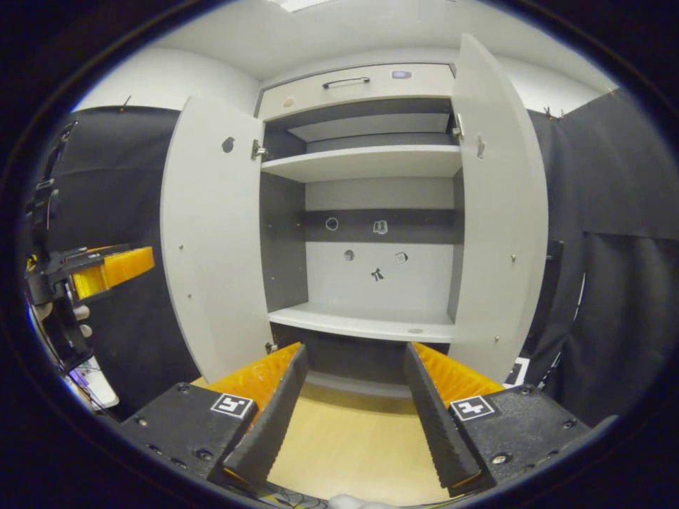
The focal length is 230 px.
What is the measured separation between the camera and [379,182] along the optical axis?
2.381 feet

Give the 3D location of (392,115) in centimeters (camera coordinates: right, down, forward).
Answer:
(13.7, -43.5, 50.1)

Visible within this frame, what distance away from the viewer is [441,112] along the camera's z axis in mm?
427

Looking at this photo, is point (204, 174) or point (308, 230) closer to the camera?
point (204, 174)

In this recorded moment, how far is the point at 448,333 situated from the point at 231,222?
22.98 inches

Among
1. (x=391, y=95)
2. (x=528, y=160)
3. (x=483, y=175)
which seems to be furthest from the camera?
(x=391, y=95)

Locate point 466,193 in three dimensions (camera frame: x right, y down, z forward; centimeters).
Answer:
(22.9, -12.9, 35.3)

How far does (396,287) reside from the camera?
2.536ft

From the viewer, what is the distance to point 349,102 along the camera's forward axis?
417mm

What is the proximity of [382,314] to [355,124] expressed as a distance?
0.677 meters

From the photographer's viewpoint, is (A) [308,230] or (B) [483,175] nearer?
(B) [483,175]

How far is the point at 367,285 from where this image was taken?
0.807m

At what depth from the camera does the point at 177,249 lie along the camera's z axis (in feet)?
1.110

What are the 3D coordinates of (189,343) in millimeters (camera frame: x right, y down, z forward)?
(-309, 200, 351)

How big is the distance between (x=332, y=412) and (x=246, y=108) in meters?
1.065

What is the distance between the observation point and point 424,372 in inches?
3.91

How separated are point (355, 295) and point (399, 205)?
0.403m

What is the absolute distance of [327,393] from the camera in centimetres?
68.0

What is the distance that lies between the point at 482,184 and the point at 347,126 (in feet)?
1.704

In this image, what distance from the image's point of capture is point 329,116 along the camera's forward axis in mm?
506

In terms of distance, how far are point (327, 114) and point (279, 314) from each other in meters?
0.650

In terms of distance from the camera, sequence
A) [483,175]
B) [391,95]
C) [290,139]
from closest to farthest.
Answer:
[483,175]
[391,95]
[290,139]
